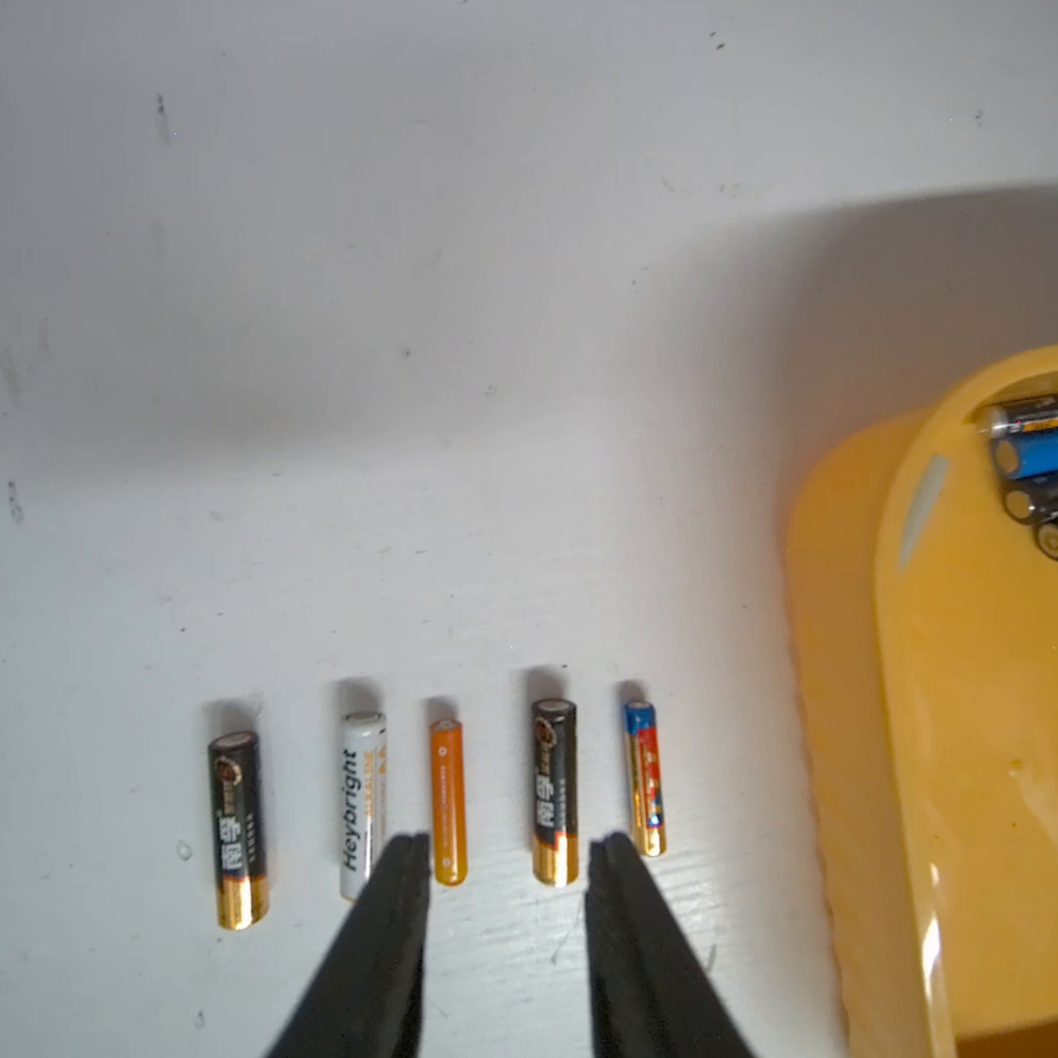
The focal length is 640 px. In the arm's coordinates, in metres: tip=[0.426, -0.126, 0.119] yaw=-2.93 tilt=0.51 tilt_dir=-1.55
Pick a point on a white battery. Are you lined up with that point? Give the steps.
White battery: at (362, 729)
Going straight down, the gripper lands at: (479, 683)
Offset right in the image ≈ -0.035 m
Offset up in the image ≈ -0.010 m
Image right, in the arm's axes = (cos(yaw), sin(yaw)) = (cos(-2.93), sin(-2.93)) = (-0.978, -0.210)
Image up, in the arm's axes = (-sin(yaw), cos(yaw)) = (0.210, -0.978)
Move = offset right × image right + offset up × image up = -0.035 × (-0.978, -0.210) + (-0.010) × (0.210, -0.978) = (0.032, 0.017) m
Target = tip + move = (0.426, -0.126) + (0.032, 0.017) = (0.458, -0.109) m
Length of the move = √(0.032² + 0.017²) = 0.036 m
Lined up (within 0.02 m)? 0.036 ≥ 0.02, so no
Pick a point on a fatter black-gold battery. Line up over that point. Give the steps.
Fatter black-gold battery: at (556, 717)
Going straight down, the gripper lands at: (479, 683)
Offset right in the image ≈ 0.022 m
Offset up in the image ≈ -0.008 m
Image right, in the arm's axes = (cos(yaw), sin(yaw)) = (cos(-2.93), sin(-2.93)) = (-0.978, -0.210)
Image up, in the arm's axes = (-sin(yaw), cos(yaw)) = (0.210, -0.978)
Move = offset right × image right + offset up × image up = 0.022 × (-0.978, -0.210) + (-0.008) × (0.210, -0.978) = (-0.023, 0.003) m
Target = tip + move = (0.426, -0.126) + (-0.023, 0.003) = (0.403, -0.123) m
Length of the move = √((-0.023)² + 0.003²) = 0.023 m
Lined up already (within 0.02 m)? 0.023 ≥ 0.02, so no
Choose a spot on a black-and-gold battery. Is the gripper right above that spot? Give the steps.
Black-and-gold battery: at (235, 749)
Going straight down, the gripper lands at: (479, 683)
Offset right in the image ≈ -0.071 m
Offset up in the image ≈ -0.013 m
Image right, in the arm's axes = (cos(yaw), sin(yaw)) = (cos(-2.93), sin(-2.93)) = (-0.978, -0.210)
Image up, in the arm's axes = (-sin(yaw), cos(yaw)) = (0.210, -0.978)
Move = offset right × image right + offset up × image up = -0.071 × (-0.978, -0.210) + (-0.013) × (0.210, -0.978) = (0.067, 0.028) m
Target = tip + move = (0.426, -0.126) + (0.067, 0.028) = (0.493, -0.098) m
Length of the move = √(0.067² + 0.028²) = 0.073 m
Lined up (within 0.02 m)? 0.073 ≥ 0.02, so no
